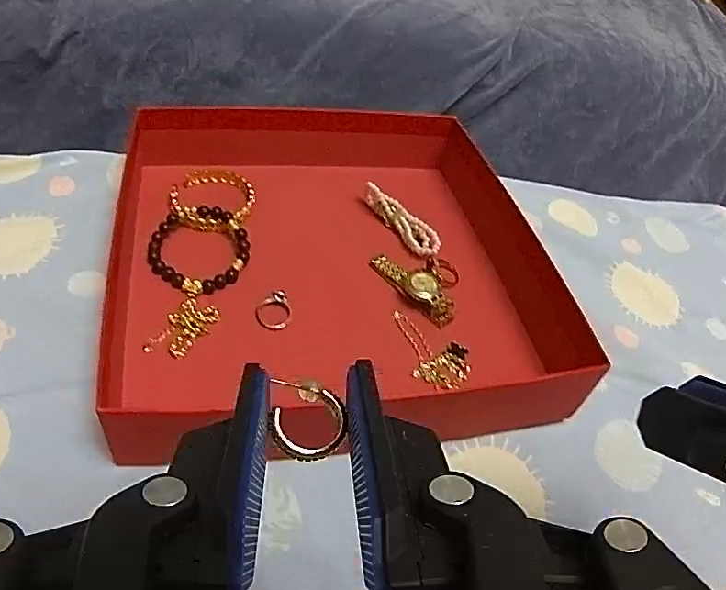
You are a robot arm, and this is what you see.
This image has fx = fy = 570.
Need depth of the spot at pixel (482, 441) from the camera.
Answer: Estimated at 285mm.
Is the spot at pixel (248, 417) less than 52mm away from where the picture was taken? True or false?
Answer: false
Range to the spot at pixel (577, 23)?
Answer: Its depth is about 880mm.
Looking from the camera, how much further away is the spot at pixel (7, 151) than the spot at pixel (644, 463)?
Answer: The spot at pixel (7, 151) is 446mm farther back.
Determine the distance from the spot at pixel (508, 539) to the spot at pixel (482, 441).
Answer: Close to 222mm.
Depth check: which is nearer the camera, the spot at pixel (357, 406) or the spot at pixel (508, 539)?
Answer: The spot at pixel (508, 539).
